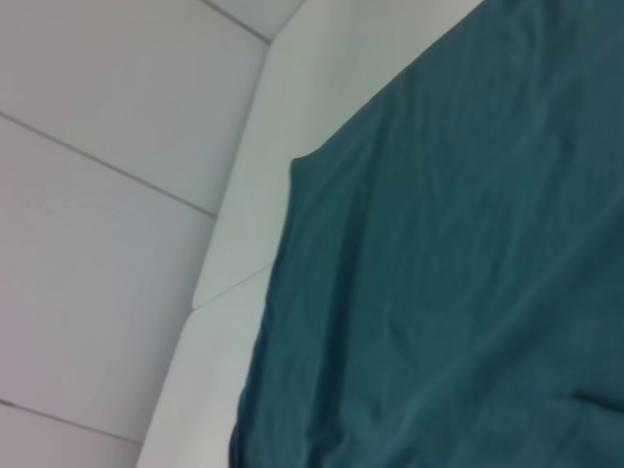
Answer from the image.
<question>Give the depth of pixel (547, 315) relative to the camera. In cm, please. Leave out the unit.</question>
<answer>34.2</answer>
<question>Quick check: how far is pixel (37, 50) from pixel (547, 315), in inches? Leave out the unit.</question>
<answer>37.4</answer>
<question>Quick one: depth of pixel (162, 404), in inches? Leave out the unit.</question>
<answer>37.1</answer>
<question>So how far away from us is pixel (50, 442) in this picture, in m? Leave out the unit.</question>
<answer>0.930</answer>
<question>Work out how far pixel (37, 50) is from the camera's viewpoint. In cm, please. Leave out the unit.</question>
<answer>102.1</answer>
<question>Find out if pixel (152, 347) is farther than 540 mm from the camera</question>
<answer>Yes.</answer>
